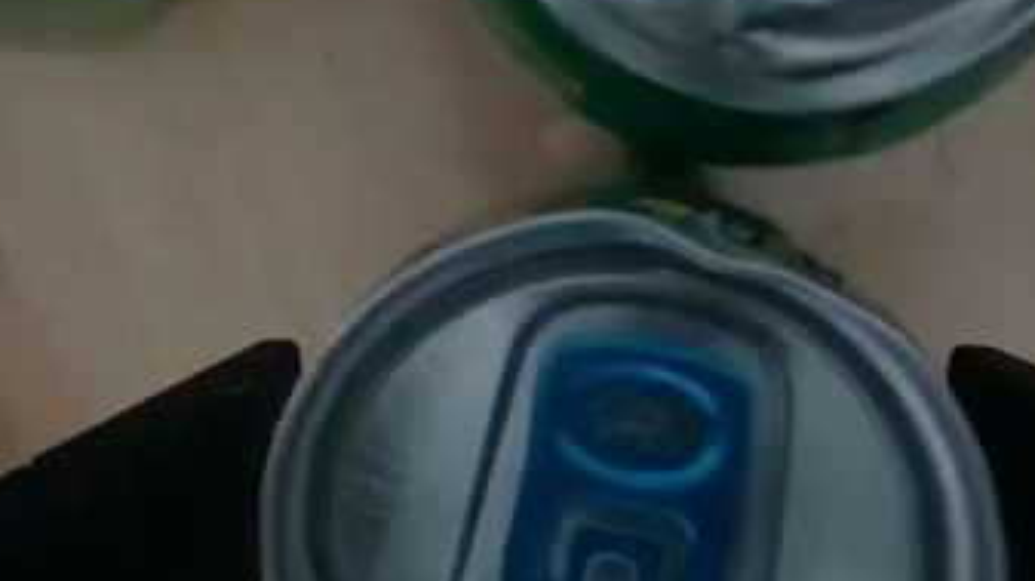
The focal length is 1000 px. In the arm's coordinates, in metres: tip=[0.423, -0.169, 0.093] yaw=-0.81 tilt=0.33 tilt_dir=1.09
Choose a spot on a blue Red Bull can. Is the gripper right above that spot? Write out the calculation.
Blue Red Bull can: pixel (615, 536)
Where the gripper would land: (637, 395)
Offset right in the picture ≈ -0.001 m
Offset up in the picture ≈ -0.001 m
Picture right, in the arm's axes = (cos(yaw), sin(yaw)) = (cos(-0.81), sin(-0.81)) = (0.689, -0.724)
Picture up, in the arm's axes = (-sin(yaw), cos(yaw)) = (0.724, 0.689)
Move = offset right × picture right + offset up × picture up = -0.001 × (0.689, -0.724) + (-0.001) × (0.724, 0.689) = (-0.001, 0.000) m
Target = tip + move = (0.423, -0.169) + (-0.001, 0.000) = (0.422, -0.169) m
Distance to move = √((-0.001)² + 0.000²) = 0.001 m
Lined up (within 0.02 m)? 0.001 < 0.02, so yes
